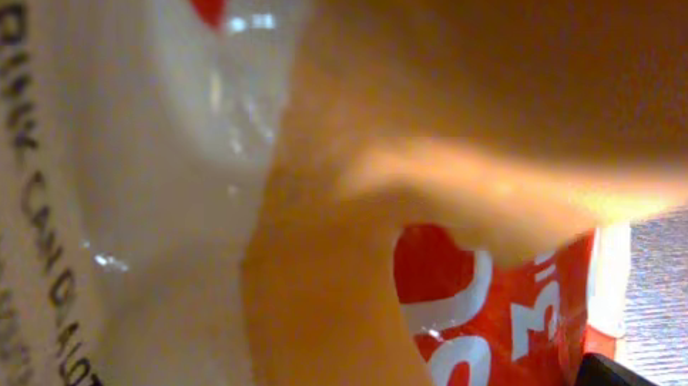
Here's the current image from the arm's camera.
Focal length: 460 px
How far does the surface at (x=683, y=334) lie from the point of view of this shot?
16.9 centimetres.
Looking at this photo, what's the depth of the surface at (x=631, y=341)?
17.1 centimetres.
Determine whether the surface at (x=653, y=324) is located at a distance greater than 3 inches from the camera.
Yes.
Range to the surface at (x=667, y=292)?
16.7 centimetres.
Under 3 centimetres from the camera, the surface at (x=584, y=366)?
No.
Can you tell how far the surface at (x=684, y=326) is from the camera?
16.9 centimetres.
